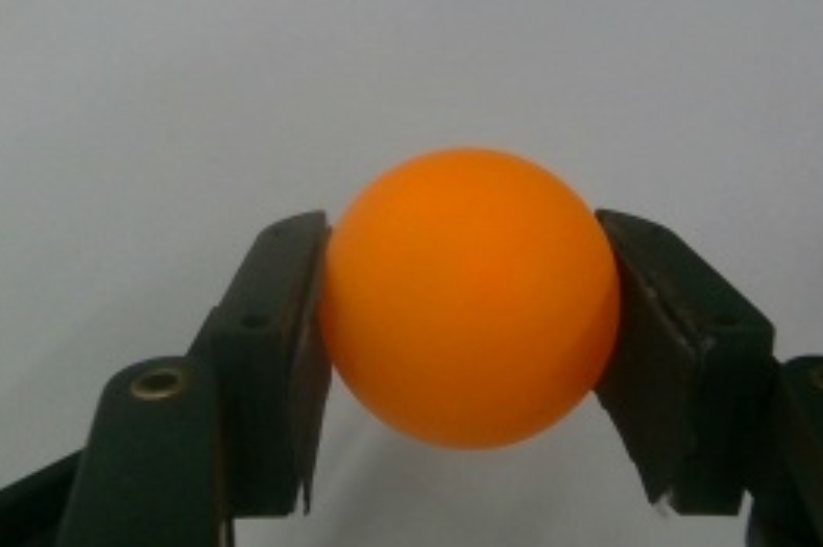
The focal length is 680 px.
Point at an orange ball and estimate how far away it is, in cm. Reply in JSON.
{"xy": [470, 292], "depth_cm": 6.7}
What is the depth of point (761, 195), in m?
0.20
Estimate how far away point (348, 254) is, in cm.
7.5
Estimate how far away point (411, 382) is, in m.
0.07
